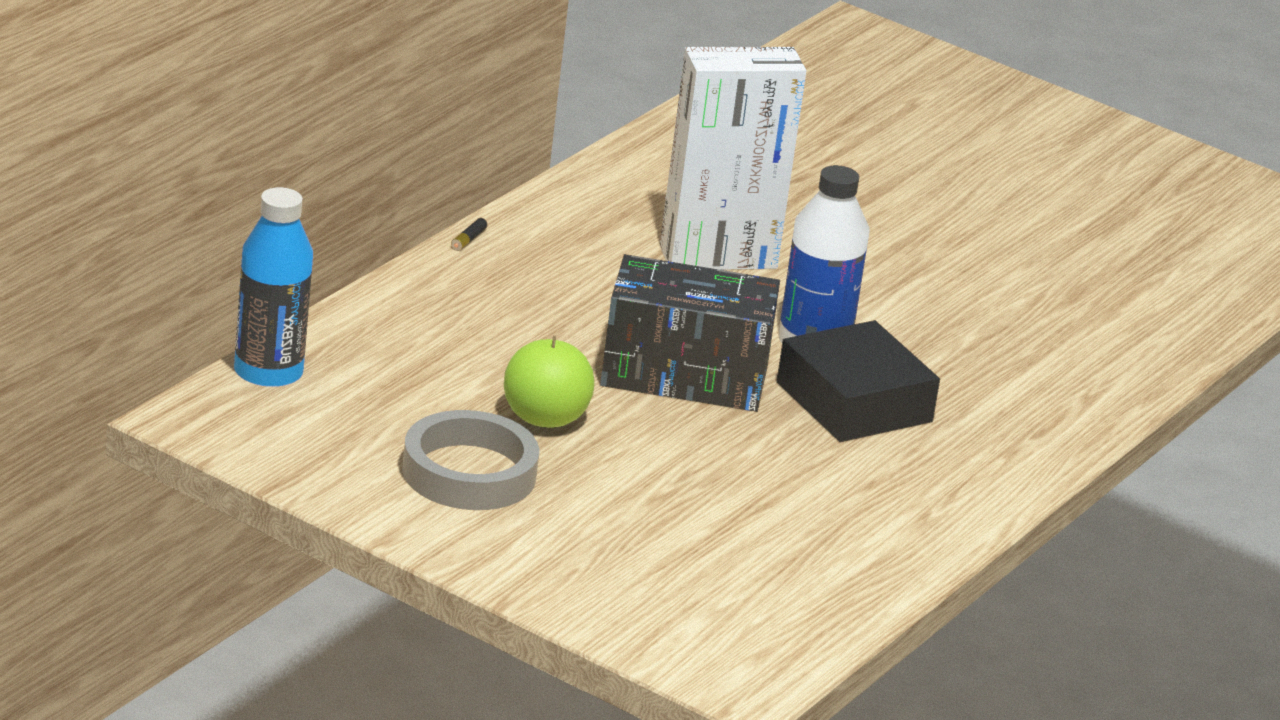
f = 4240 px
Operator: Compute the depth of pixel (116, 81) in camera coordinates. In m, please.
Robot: 3.48 meters
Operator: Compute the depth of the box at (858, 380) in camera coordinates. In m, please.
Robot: 3.20 meters
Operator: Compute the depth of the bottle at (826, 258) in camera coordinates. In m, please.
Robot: 3.26 meters
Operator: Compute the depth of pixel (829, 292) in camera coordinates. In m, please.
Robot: 3.27 meters
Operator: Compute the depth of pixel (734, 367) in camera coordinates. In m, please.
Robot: 3.20 meters
